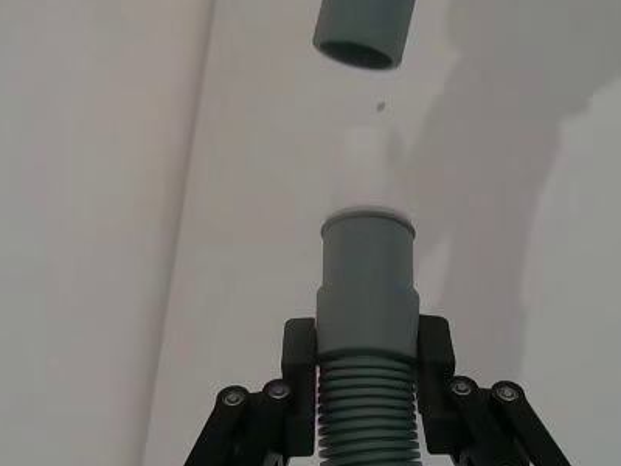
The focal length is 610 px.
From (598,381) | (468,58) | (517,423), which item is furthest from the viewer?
(468,58)

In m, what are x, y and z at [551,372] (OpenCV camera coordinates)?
(0.100, 0.057, 0.244)

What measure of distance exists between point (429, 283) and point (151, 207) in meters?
0.216

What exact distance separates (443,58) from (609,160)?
115 mm

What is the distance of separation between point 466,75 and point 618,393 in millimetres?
184

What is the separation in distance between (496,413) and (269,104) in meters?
0.302

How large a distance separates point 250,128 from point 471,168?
15.9 centimetres

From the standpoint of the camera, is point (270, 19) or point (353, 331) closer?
point (353, 331)

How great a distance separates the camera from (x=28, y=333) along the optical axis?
0.346m

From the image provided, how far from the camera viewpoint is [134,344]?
37.9 cm

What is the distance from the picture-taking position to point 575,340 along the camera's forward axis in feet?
0.804

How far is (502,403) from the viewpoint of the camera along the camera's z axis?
0.138 meters

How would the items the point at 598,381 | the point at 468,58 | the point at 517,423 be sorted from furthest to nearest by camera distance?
the point at 468,58, the point at 598,381, the point at 517,423

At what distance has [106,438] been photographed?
0.367 meters

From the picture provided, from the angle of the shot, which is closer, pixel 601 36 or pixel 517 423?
pixel 517 423

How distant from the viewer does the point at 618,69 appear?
0.947ft

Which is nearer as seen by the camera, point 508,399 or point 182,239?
point 508,399

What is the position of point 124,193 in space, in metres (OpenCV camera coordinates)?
(-0.127, -0.027, 0.430)

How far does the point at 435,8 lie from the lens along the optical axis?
0.365m

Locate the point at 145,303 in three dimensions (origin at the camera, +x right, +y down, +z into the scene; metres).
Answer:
(-0.104, 0.045, 0.388)

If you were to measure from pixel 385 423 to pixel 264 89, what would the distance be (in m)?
0.308

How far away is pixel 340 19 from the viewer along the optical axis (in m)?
0.147

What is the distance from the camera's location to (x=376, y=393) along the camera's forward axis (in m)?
0.145
